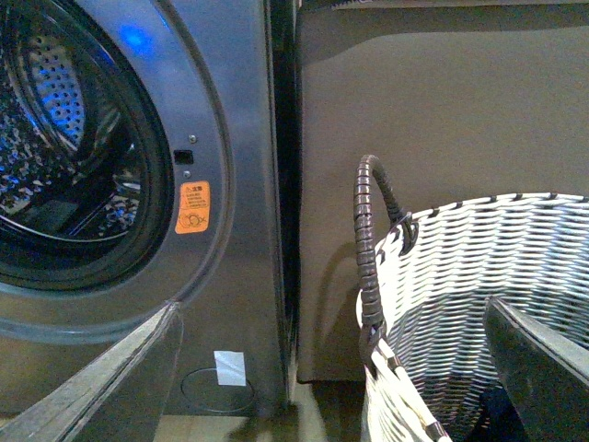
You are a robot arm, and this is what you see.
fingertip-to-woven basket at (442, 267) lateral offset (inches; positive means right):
5.7
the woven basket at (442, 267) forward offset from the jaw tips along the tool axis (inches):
9.1
